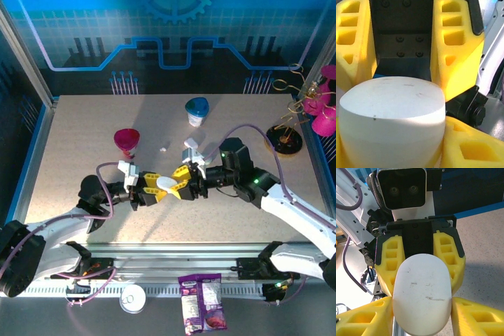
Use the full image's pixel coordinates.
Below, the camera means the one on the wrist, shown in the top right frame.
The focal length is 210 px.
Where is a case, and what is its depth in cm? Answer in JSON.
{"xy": [392, 125], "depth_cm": 6.2}
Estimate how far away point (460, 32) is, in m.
0.11
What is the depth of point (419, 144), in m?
0.07
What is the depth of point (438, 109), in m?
0.07
